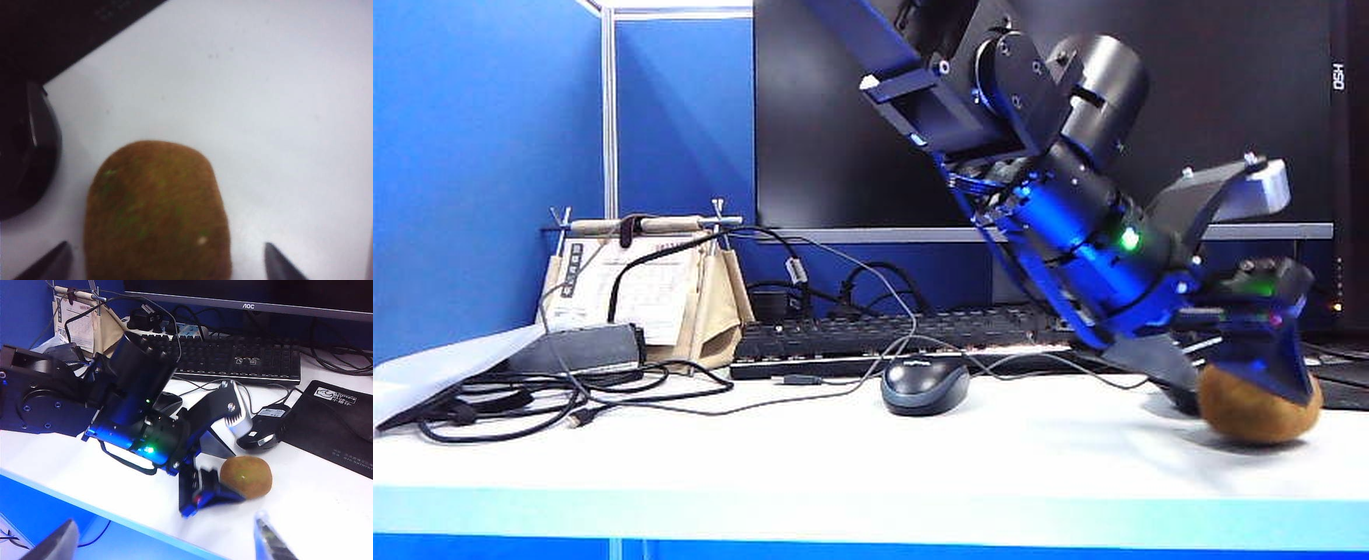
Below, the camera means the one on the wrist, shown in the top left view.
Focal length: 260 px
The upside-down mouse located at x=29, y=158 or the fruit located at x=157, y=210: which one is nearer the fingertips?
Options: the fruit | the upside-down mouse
the fruit
